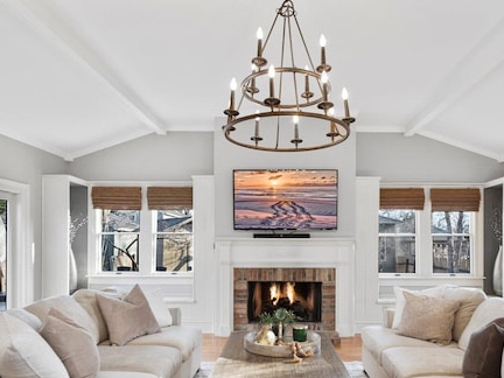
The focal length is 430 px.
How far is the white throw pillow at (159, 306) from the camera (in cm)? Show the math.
Opposite edges: (150, 289), (168, 326)
Real size ≈ 37.2 cm
Size in the image = √((168 - 150)² + (326 - 289)²) = 41 px
Depth = focal length · real size / size in the image = 430 · 37.2 / 41 = 390.1 cm
